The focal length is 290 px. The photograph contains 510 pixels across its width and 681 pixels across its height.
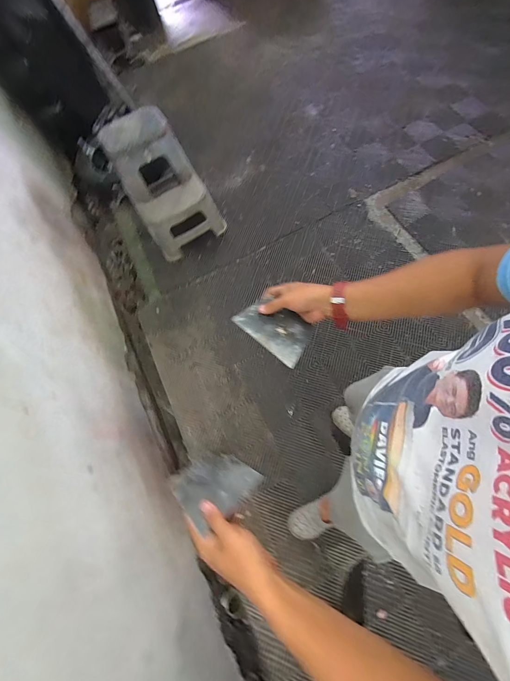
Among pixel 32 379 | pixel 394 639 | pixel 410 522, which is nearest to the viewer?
pixel 410 522

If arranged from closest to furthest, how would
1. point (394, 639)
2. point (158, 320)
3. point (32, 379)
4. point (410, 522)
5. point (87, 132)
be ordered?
1. point (410, 522)
2. point (32, 379)
3. point (394, 639)
4. point (158, 320)
5. point (87, 132)

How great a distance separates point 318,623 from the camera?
365mm

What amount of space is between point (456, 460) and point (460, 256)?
0.936 feet

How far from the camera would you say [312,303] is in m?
0.509

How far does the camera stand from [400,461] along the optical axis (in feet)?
1.170

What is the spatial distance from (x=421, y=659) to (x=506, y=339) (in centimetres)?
149.0

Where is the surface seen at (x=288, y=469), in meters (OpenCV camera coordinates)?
(0.168, 0.602, 1.418)

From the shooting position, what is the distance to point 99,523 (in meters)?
0.960

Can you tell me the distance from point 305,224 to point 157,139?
0.925 meters

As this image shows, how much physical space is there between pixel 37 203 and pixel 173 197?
668mm

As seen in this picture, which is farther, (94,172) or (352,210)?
(94,172)

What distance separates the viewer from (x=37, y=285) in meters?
1.232

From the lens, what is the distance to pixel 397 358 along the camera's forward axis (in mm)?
1511

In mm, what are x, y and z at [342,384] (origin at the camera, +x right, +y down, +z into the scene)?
(466, 216, 1508)

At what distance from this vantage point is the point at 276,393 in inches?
59.86

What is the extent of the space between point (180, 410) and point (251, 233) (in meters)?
1.150

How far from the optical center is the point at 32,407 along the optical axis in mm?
897

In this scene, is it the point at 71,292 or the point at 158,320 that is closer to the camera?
the point at 71,292

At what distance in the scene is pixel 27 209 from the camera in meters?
1.399

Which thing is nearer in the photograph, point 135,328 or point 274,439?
point 274,439

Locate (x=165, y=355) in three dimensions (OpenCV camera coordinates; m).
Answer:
(-0.479, 0.071, 1.652)

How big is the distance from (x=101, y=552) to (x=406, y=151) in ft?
8.576
